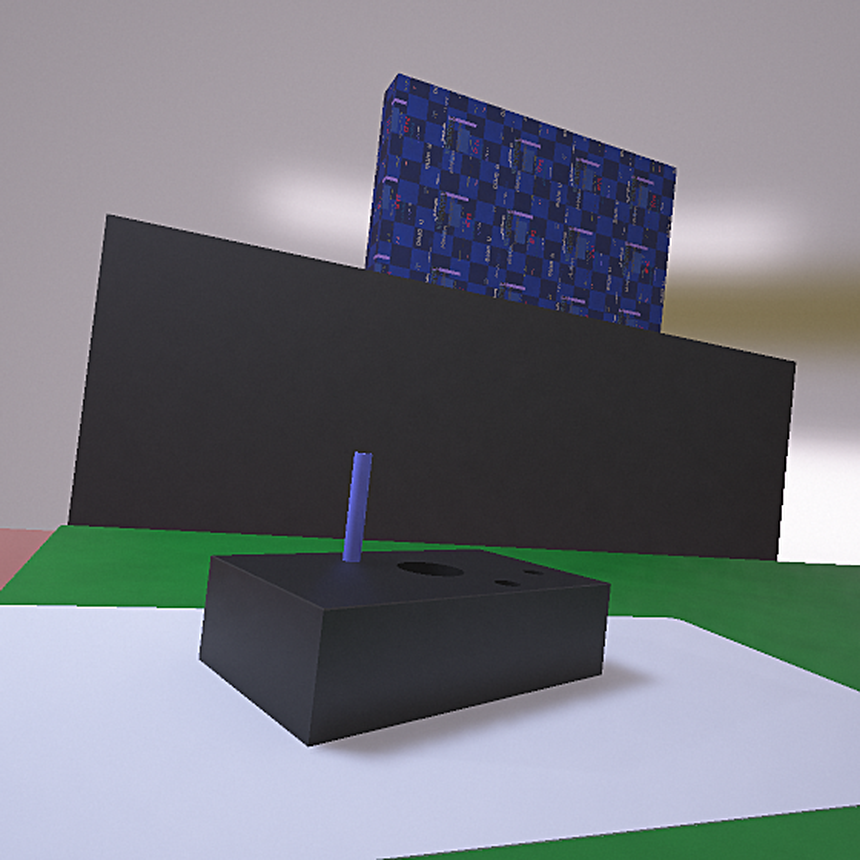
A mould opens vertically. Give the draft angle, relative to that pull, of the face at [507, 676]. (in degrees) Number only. 0
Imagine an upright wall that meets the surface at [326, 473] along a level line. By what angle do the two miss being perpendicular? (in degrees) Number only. 90
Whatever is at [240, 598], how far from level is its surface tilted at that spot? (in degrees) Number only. 90
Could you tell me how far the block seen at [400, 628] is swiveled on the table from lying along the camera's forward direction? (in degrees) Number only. 49
